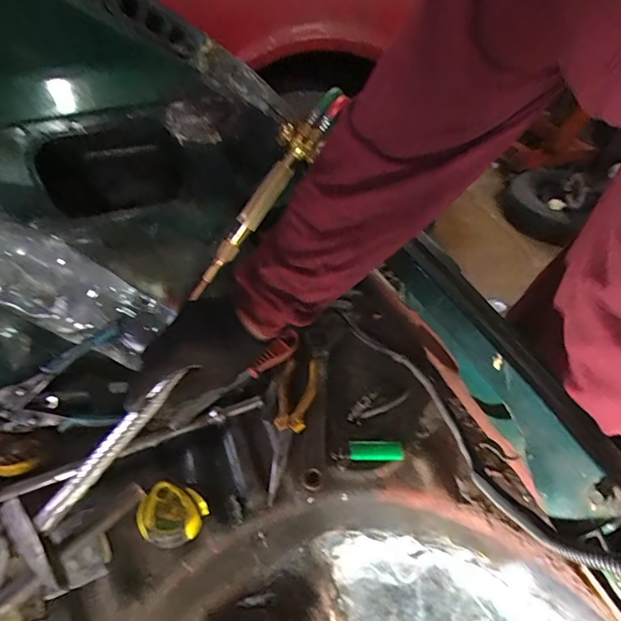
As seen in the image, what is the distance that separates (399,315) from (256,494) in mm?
373

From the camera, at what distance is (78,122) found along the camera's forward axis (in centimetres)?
56.3

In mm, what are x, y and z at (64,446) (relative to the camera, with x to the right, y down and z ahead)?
(-309, 171, 557)

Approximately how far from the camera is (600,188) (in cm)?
228.0

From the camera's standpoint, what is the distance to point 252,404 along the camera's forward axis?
0.607 m

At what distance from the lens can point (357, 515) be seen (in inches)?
22.82

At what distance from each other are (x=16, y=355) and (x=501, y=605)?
68.8 centimetres

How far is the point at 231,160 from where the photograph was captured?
0.658 meters

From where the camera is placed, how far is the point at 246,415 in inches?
24.02

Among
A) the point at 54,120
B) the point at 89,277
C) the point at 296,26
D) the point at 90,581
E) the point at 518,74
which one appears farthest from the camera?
the point at 296,26

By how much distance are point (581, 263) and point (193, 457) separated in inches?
19.06

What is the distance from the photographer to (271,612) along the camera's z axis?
573 mm

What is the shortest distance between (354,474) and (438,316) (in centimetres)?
24.7

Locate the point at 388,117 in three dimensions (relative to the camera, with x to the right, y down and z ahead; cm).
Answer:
(6.2, -15.6, 35.8)

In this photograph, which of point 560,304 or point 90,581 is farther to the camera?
point 90,581

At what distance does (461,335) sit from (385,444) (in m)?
0.217

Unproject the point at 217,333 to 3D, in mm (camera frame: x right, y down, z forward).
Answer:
(-97, 24, 465)

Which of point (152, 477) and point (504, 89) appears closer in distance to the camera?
point (504, 89)

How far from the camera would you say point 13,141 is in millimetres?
575

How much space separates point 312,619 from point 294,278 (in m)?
0.450

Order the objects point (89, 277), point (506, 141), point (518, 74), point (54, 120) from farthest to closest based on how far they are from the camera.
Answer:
point (89, 277) > point (54, 120) > point (506, 141) > point (518, 74)

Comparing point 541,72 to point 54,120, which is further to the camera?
point 54,120

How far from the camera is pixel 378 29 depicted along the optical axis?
1.443 meters
